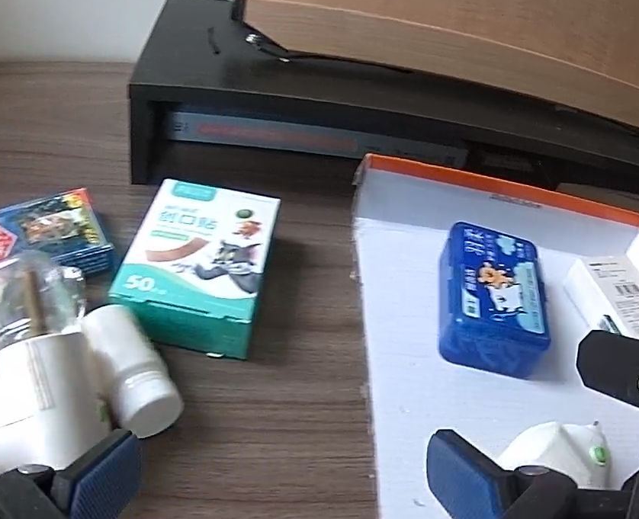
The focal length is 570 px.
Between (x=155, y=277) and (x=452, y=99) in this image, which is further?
(x=452, y=99)

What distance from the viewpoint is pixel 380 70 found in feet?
1.294

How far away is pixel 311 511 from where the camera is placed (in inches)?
8.92

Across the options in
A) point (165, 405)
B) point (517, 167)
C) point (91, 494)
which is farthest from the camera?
point (517, 167)

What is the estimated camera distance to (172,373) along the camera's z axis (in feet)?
0.870

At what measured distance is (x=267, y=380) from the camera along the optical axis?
27.3cm

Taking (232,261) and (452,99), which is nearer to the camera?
(232,261)

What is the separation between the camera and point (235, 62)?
1.189 feet

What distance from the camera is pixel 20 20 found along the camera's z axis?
46.9 cm

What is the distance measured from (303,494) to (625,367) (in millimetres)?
147

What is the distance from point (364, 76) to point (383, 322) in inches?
6.93

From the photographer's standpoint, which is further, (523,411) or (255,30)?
(255,30)

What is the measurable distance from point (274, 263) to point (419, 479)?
0.153m

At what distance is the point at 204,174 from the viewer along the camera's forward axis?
390 mm

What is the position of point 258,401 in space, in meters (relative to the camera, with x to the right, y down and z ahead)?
(-0.029, 0.067, 0.264)

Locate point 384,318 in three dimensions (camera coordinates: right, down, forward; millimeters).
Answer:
(37, 33, 318)

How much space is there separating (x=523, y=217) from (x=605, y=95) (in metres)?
0.143

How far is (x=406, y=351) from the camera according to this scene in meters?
0.302

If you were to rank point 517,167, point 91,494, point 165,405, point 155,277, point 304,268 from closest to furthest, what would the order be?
point 91,494, point 165,405, point 155,277, point 304,268, point 517,167

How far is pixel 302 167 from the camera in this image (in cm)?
41.9

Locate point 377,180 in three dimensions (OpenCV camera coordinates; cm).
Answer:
(3.7, -5.1, 36.2)

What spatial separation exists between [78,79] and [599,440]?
0.490 metres

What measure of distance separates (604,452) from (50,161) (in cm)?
38.5
